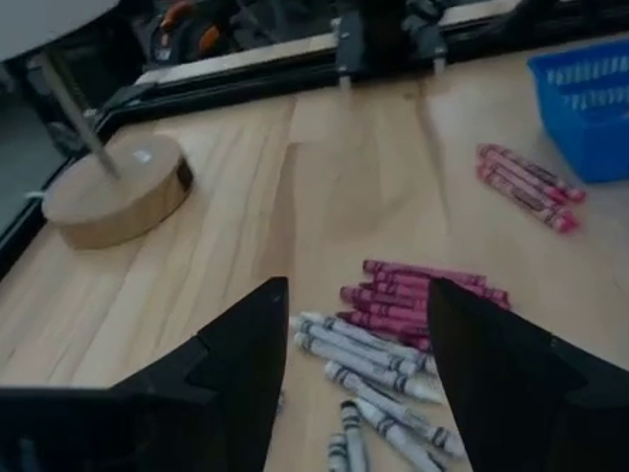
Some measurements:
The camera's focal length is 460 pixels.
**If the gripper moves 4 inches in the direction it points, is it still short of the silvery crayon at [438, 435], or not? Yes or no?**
no

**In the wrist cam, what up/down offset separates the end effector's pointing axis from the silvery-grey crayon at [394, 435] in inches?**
4.6 inches down

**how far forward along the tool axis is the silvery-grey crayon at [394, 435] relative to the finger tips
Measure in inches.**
3.0 inches

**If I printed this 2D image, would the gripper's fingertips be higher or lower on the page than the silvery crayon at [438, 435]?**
higher

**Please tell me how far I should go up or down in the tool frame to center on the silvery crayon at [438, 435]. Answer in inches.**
4.5 inches down

